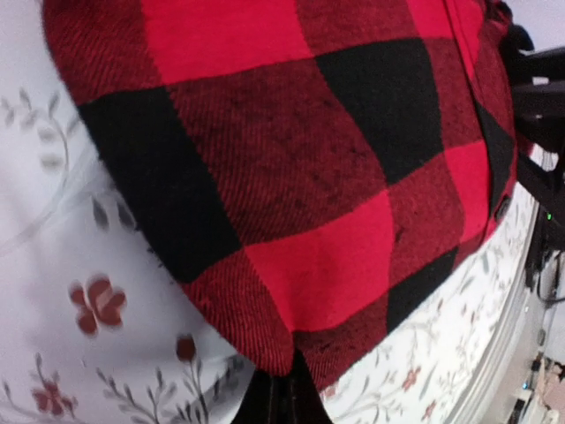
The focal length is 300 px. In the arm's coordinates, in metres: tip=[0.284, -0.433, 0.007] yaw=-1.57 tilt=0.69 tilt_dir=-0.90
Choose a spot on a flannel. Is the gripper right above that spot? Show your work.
Flannel: at (309, 155)
Spot straight below the gripper: (274, 355)
Error right in the picture: about 0.004 m
Error up in the picture: about 0.067 m
Picture right, in the arm's axes = (cos(yaw), sin(yaw)) = (cos(-1.57), sin(-1.57)) = (0.001, -1.000)
Picture up, in the arm's axes = (-sin(yaw), cos(yaw)) = (1.000, 0.001)
Move = error right * picture right + error up * picture up = 0.004 * (0.001, -1.000) + 0.067 * (1.000, 0.001) = (0.067, -0.004) m
Goal = tip + move = (0.284, -0.433) + (0.067, -0.004) = (0.351, -0.437) m
Distance to move = sqrt(0.067^2 + (-0.004)^2) = 0.067 m
Lined up (within 0.02 m)? 0.067 >= 0.02, so no
